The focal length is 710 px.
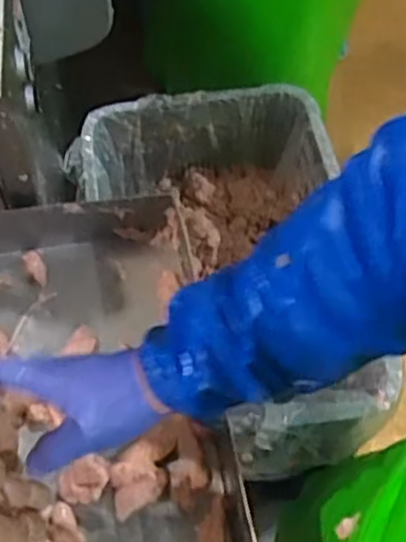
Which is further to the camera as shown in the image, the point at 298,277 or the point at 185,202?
the point at 185,202

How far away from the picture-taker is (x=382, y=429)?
899 millimetres

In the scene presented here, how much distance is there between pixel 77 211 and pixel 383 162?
1.378 ft

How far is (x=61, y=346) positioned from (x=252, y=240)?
48.3 cm

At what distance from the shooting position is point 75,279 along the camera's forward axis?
0.776 metres

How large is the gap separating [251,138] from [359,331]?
806 millimetres

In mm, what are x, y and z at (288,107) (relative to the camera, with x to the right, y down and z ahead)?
(138, -264, 1136)

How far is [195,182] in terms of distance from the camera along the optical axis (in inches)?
46.61

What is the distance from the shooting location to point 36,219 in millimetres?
756

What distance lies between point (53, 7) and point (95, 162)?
29.7 cm

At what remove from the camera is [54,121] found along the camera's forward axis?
102.0 centimetres

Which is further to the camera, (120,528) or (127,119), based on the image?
(127,119)

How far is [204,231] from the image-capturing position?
113.1 centimetres

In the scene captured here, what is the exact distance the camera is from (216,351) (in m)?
0.474

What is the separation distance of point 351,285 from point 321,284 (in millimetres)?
18

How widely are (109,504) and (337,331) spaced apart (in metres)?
0.325

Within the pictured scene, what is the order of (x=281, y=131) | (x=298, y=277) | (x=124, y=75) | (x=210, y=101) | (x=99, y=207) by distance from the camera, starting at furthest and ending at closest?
(x=124, y=75) → (x=281, y=131) → (x=210, y=101) → (x=99, y=207) → (x=298, y=277)

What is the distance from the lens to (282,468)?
94.6 cm

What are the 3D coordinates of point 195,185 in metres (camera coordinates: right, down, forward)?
(-0.012, -0.143, 1.183)

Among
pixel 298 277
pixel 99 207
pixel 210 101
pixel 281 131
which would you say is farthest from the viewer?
pixel 281 131

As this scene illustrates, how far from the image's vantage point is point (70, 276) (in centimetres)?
77.8

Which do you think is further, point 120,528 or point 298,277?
point 120,528

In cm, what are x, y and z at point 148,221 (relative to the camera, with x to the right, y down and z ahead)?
(-6.0, -5.6, 78.5)
